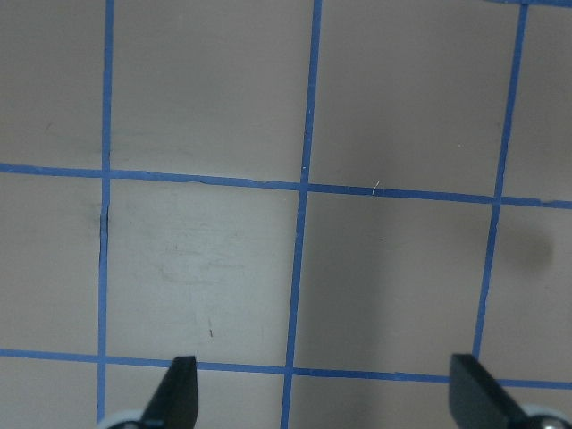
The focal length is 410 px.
1. Taking 0.7 m as the threshold, is point x=433, y=67 beyond it from the camera?
no
2. Based on this photo, what's the distance between point x=433, y=67 and point x=207, y=197 in meters?
0.311
3. Tell me the distance from the viewpoint to point x=58, y=339. (in meters)
0.524
4. Distance of point x=345, y=119 from the lens in meters?
0.497
5. Depth estimate for point x=462, y=300, please. (in meters)
0.526
